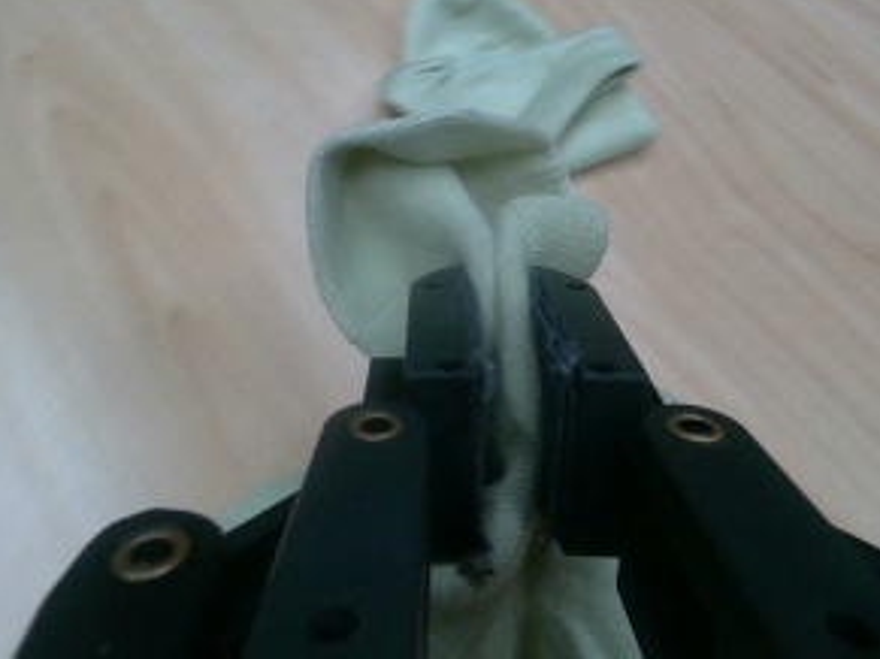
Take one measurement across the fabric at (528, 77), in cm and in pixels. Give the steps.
Actual size ≈ 9.7 cm
Edge pixels: (405, 36), (655, 119)
Size in the image = √((655 - 405)² + (119 - 36)²) = 263 px
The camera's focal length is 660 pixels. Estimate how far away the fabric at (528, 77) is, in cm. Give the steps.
Distance from the camera = focal length × actual size / size in the image = 660 × 9.7 / 263 = 24.3 cm
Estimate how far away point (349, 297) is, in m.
0.102
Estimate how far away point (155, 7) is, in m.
0.247
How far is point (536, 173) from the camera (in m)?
0.116
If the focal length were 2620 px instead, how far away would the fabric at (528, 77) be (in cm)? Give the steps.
Distance from the camera = focal length × actual size / size in the image = 2620 × 9.7 / 263 = 96.6 cm
